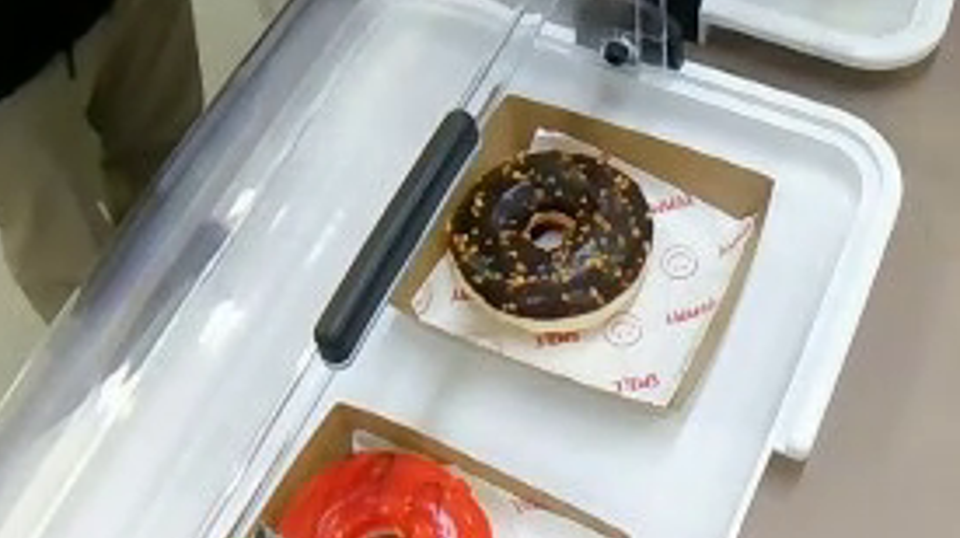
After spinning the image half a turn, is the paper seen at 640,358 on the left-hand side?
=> yes
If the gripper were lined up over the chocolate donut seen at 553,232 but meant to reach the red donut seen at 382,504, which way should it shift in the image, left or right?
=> left
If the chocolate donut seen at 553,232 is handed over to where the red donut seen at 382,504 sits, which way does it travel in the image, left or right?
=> left
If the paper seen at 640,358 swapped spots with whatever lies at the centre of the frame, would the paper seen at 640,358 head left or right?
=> left
